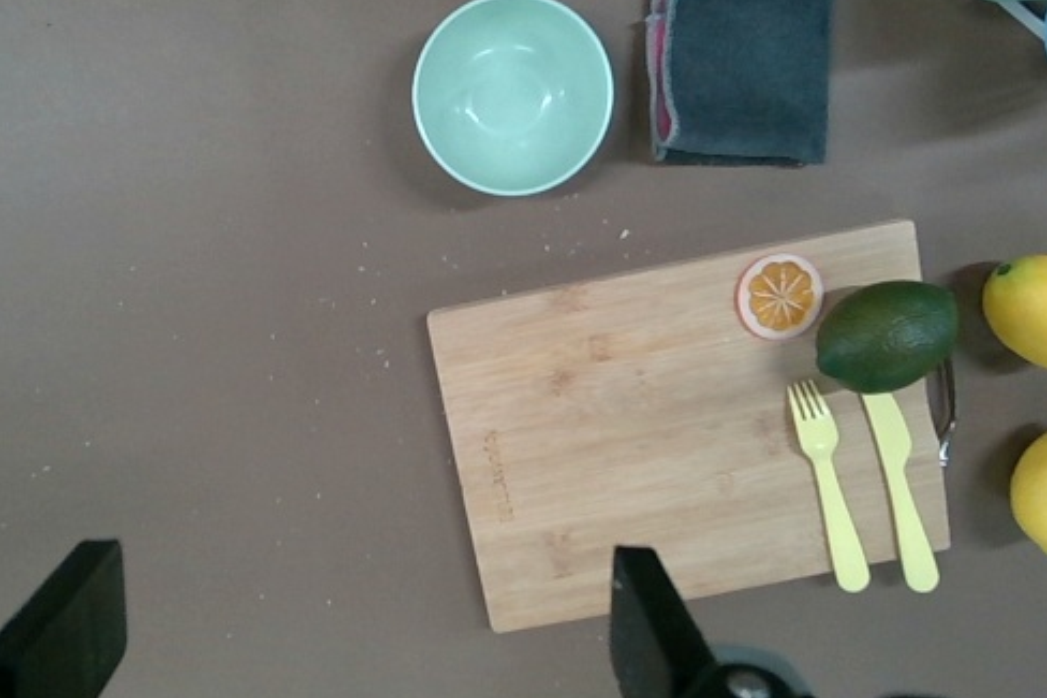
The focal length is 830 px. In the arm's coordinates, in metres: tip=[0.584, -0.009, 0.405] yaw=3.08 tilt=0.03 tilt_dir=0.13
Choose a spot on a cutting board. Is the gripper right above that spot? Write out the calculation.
Cutting board: pixel (618, 409)
Going straight down, the gripper lands at: (425, 279)
Error right in the picture ≈ 0.130 m
Error up in the picture ≈ -0.089 m
Picture right, in the arm's axes = (cos(yaw), sin(yaw)) = (cos(3.08), sin(3.08)) = (-0.998, 0.062)
Picture up, in the arm's axes = (-sin(yaw), cos(yaw)) = (-0.062, -0.998)
Move = error right * picture right + error up * picture up = 0.130 * (-0.998, 0.062) + (-0.089) * (-0.062, -0.998) = (-0.124, 0.097) m
Target = tip + move = (0.584, -0.009) + (-0.124, 0.097) = (0.460, 0.088) m
Distance to move = sqrt((-0.124)^2 + 0.097^2) = 0.157 m
Lined up (within 0.02 m)? 0.157 >= 0.02, so no
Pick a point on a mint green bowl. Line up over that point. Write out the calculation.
Mint green bowl: pixel (513, 97)
Going straight down, the gripper lands at: (425, 279)
Error right in the picture ≈ 0.059 m
Error up in the picture ≈ 0.119 m
Picture right, in the arm's axes = (cos(yaw), sin(yaw)) = (cos(3.08), sin(3.08)) = (-0.998, 0.062)
Picture up, in the arm's axes = (-sin(yaw), cos(yaw)) = (-0.062, -0.998)
Move = error right * picture right + error up * picture up = 0.059 * (-0.998, 0.062) + 0.119 * (-0.062, -0.998) = (-0.066, -0.115) m
Target = tip + move = (0.584, -0.009) + (-0.066, -0.115) = (0.518, -0.124) m
Distance to move = sqrt((-0.066)^2 + (-0.115)^2) = 0.133 m
Lined up before the move (within 0.02 m)? 0.133 >= 0.02, so no
